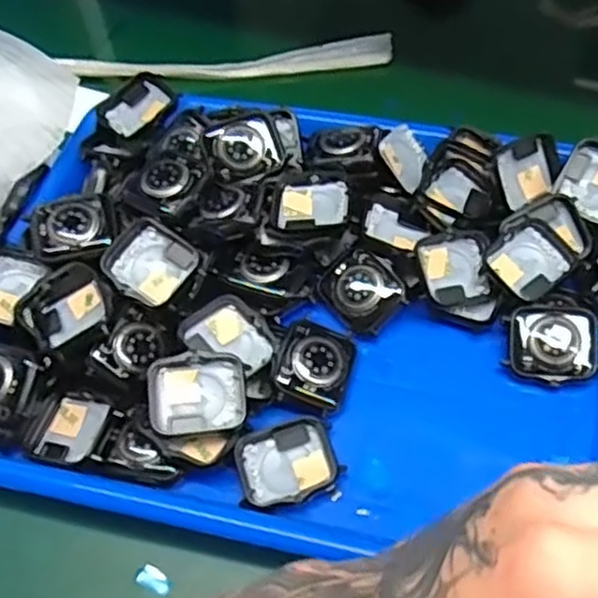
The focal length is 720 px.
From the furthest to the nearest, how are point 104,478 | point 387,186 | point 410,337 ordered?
1. point 387,186
2. point 410,337
3. point 104,478

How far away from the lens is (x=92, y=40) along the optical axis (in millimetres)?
1052

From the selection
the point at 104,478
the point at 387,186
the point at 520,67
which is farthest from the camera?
the point at 520,67

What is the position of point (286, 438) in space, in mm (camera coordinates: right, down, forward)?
(-6, 66, 341)

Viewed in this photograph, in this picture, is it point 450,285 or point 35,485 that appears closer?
point 35,485

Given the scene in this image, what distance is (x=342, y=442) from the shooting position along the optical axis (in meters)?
0.338

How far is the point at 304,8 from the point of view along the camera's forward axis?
3.844ft

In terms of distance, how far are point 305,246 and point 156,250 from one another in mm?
74

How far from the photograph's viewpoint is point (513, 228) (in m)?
0.369

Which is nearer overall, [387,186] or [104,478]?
[104,478]

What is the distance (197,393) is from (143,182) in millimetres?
120

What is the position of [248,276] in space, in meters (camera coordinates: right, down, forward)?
(-0.025, -0.011, 0.370)

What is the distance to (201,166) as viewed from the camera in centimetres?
39.6

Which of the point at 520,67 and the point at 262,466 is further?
the point at 520,67

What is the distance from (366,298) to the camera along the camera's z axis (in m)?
0.364

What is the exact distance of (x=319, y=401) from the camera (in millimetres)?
339

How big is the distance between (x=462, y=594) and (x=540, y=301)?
7.87 inches

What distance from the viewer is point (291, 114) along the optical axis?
0.410m

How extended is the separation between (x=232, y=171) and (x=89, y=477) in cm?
17.5

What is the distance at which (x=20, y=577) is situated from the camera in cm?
32.9

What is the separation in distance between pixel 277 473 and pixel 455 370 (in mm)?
101

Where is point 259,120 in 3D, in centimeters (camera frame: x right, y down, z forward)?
(-2.0, -9.5, 39.5)

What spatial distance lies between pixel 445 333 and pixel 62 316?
0.620ft
